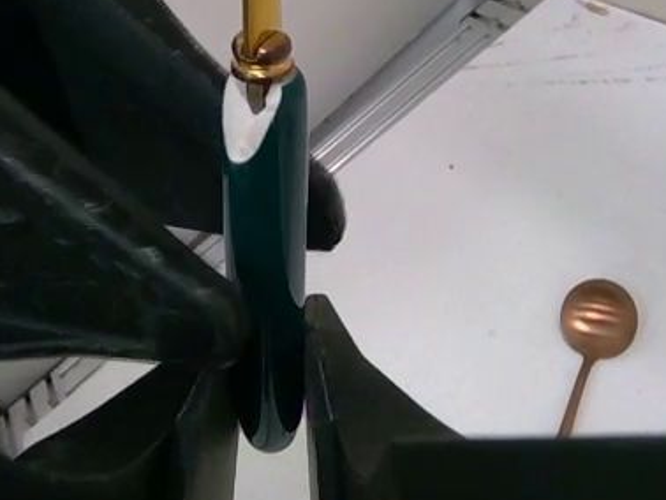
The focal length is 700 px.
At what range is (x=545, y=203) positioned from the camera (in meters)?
0.550

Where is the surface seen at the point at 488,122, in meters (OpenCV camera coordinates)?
(0.139, -0.114, 0.626)

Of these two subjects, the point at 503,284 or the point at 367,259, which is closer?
the point at 503,284

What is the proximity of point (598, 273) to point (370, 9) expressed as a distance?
1.358ft

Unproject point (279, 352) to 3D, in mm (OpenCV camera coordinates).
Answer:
(-9, 16, 112)

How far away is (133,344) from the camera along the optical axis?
4.17 inches

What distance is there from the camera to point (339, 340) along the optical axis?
0.114 meters

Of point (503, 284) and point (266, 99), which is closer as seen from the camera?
point (266, 99)

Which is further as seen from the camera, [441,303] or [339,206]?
[441,303]

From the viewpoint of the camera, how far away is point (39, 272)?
0.356 ft

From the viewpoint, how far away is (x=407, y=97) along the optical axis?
72.1cm

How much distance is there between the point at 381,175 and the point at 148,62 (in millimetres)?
539

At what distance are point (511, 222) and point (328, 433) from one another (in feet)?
1.631

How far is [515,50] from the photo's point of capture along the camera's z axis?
66.4cm

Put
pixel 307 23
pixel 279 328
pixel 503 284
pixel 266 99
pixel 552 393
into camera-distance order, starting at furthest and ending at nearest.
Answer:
pixel 307 23, pixel 503 284, pixel 552 393, pixel 279 328, pixel 266 99

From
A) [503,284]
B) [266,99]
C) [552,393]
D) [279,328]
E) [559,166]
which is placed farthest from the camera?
[559,166]

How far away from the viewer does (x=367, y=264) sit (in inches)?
23.44

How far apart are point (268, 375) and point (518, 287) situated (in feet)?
1.408

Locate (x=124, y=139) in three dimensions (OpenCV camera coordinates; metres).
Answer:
(-0.040, -0.021, 0.130)

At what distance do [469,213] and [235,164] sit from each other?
0.501 metres

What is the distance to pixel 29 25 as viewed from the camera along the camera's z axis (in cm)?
12.6

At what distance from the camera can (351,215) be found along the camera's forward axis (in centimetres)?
63.7
